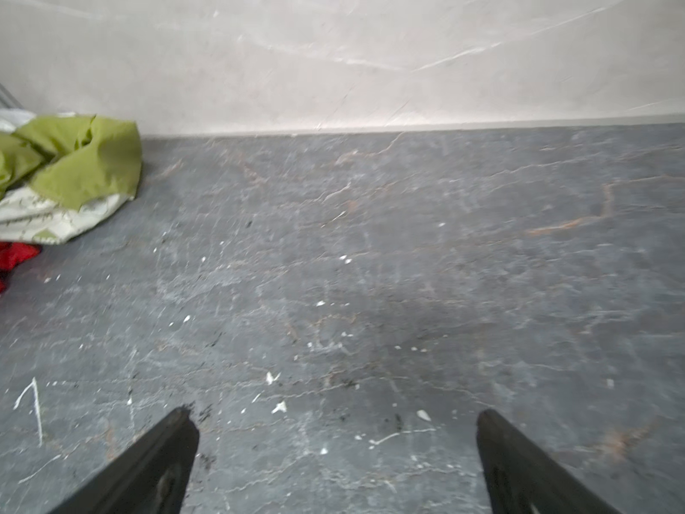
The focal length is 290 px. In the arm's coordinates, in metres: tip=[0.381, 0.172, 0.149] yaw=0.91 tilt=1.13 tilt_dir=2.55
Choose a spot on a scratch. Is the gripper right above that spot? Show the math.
Scratch: at (32, 384)
Where the gripper would land: (362, 459)
Gap right in the picture ≈ -0.316 m
Gap up in the picture ≈ 0.062 m
Picture right, in the arm's axes = (cos(yaw), sin(yaw)) = (cos(0.91), sin(0.91)) = (0.614, 0.790)
Picture up, in the arm's axes = (-sin(yaw), cos(yaw)) = (-0.790, 0.614)
Move = gap right × picture right + gap up × picture up = -0.316 × (0.614, 0.790) + 0.062 × (-0.790, 0.614) = (-0.243, -0.212) m
Target = tip + move = (0.381, 0.172) + (-0.243, -0.212) = (0.138, -0.040) m
Distance to move = √((-0.243)² + (-0.212)²) = 0.322 m
Lined up (within 0.02 m)? 0.322 ≥ 0.02, so no
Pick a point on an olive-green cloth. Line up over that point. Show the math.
Olive-green cloth: at (80, 154)
Where the gripper would land: (362, 459)
Gap right in the picture ≈ -0.316 m
Gap up in the picture ≈ 0.290 m
Picture right, in the arm's axes = (cos(yaw), sin(yaw)) = (cos(0.91), sin(0.91)) = (0.614, 0.790)
Picture up, in the arm's axes = (-sin(yaw), cos(yaw)) = (-0.790, 0.614)
Move = gap right × picture right + gap up × picture up = -0.316 × (0.614, 0.790) + 0.290 × (-0.790, 0.614) = (-0.423, -0.072) m
Target = tip + move = (0.381, 0.172) + (-0.423, -0.072) = (-0.042, 0.100) m
Distance to move = √((-0.423)² + (-0.072)²) = 0.429 m
Lined up already (within 0.02 m)? 0.429 ≥ 0.02, so no
